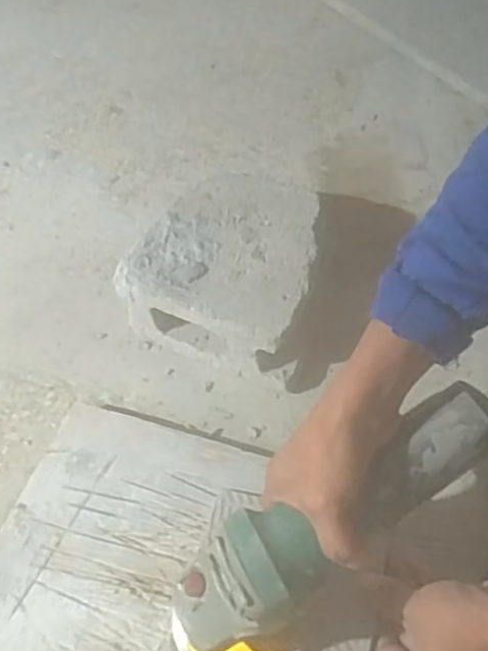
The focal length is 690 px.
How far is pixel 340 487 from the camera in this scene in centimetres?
43.3

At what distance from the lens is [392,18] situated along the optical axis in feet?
3.558

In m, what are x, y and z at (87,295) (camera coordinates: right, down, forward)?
(-0.178, -0.036, 0.804)

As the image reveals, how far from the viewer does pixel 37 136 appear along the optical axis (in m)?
0.985

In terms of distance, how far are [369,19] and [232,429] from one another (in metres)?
0.739

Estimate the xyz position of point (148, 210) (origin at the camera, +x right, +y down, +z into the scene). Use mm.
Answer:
(-120, -147, 876)

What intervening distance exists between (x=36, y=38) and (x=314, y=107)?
51.3cm

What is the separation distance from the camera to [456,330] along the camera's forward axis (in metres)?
0.412

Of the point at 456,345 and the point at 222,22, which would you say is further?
the point at 222,22

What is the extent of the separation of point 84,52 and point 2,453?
27.22 inches

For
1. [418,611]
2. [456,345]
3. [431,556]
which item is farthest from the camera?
[431,556]

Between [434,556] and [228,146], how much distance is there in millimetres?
590

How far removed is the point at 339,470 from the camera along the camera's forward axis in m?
0.435

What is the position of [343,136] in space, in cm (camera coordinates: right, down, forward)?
(13.7, -26.1, 93.0)

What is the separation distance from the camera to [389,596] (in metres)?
0.534

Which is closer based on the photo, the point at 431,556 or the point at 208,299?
the point at 431,556

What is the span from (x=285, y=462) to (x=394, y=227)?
42.7cm

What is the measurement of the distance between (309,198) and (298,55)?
1.446ft

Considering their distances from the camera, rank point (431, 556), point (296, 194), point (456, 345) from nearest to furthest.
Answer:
1. point (456, 345)
2. point (431, 556)
3. point (296, 194)

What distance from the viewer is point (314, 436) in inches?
17.48

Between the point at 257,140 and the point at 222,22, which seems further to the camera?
the point at 222,22

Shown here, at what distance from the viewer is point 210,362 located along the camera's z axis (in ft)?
2.341

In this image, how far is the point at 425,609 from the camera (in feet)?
1.597
